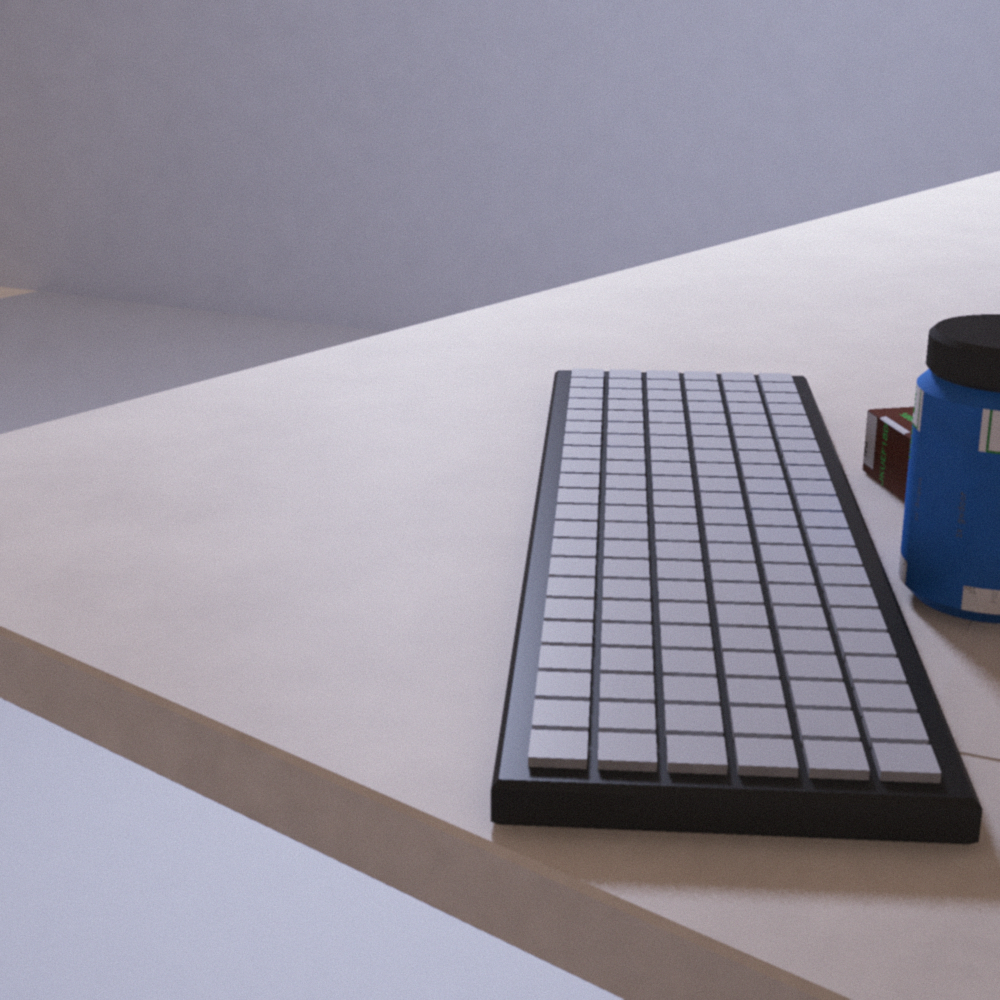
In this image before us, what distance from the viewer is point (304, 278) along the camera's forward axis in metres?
4.944

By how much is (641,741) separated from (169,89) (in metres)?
4.796

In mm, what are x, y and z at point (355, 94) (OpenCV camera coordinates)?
(-418, -1173, 4683)

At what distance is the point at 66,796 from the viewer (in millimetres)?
2265

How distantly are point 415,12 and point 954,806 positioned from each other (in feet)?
14.315

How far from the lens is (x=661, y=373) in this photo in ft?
2.701

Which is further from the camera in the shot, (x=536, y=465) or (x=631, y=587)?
(x=536, y=465)

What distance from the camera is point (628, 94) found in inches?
171.05

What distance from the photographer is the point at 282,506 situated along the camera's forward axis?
2.236 ft

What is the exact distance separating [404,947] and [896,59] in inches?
113.24

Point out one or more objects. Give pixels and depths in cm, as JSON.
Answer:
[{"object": "keyboard", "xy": [714, 629], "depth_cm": 53.0}]

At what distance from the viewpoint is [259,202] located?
4.929 metres

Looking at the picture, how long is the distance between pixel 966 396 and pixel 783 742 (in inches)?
6.35

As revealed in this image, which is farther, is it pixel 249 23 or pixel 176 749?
pixel 249 23

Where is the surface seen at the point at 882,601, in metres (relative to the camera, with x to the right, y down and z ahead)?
(0.131, 0.035, 0.553)

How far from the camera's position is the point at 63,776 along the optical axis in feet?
7.605

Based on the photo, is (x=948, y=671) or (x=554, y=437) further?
(x=554, y=437)

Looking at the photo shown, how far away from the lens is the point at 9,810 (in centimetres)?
222.8
